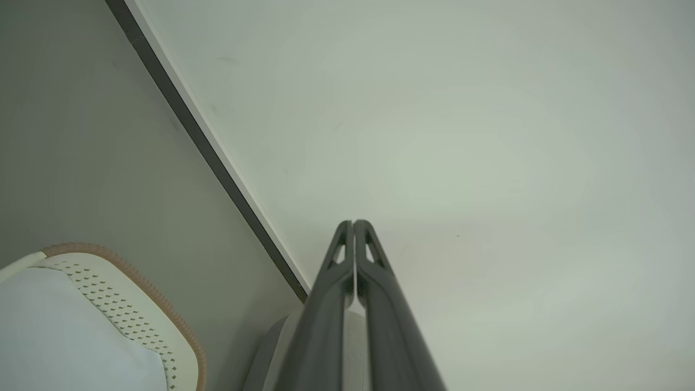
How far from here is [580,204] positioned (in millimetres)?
672

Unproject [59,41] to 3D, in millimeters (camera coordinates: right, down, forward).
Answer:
(-497, -284, 421)

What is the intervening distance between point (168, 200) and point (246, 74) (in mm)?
327

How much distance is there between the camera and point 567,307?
0.880 metres

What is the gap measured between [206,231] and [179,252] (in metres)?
0.095

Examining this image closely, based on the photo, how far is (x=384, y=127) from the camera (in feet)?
2.023

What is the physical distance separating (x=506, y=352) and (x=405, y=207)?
0.839 m

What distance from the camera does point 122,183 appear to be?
489 mm

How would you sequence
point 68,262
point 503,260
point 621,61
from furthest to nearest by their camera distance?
point 503,260 > point 621,61 > point 68,262

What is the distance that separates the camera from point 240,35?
54.0 cm

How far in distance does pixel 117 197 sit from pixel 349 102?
1.626 feet

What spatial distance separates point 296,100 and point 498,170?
0.513 metres

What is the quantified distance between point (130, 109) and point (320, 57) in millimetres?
409

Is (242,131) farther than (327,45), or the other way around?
(242,131)

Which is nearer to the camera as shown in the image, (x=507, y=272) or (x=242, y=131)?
(x=242, y=131)

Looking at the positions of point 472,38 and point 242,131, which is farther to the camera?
point 242,131

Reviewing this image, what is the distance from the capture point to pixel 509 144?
61.0cm

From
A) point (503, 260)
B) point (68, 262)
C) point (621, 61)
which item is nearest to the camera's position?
point (68, 262)

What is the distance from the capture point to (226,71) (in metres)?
0.582

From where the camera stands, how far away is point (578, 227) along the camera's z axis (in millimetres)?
709

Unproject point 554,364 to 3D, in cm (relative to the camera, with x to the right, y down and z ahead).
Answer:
(87.7, 67.3, 107.4)

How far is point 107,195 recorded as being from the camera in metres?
0.458

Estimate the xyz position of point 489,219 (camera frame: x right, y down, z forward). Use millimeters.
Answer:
(392, 36, 725)
